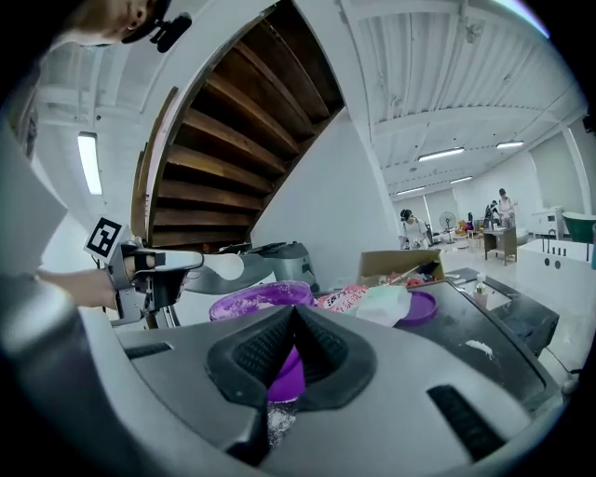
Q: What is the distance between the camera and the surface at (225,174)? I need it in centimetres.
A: about 110.4 cm
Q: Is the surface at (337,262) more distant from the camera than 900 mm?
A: yes
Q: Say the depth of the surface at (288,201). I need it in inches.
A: about 64.4 in
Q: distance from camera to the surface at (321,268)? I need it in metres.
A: about 1.511 m
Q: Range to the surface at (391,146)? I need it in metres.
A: about 2.262 m
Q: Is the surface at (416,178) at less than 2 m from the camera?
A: no
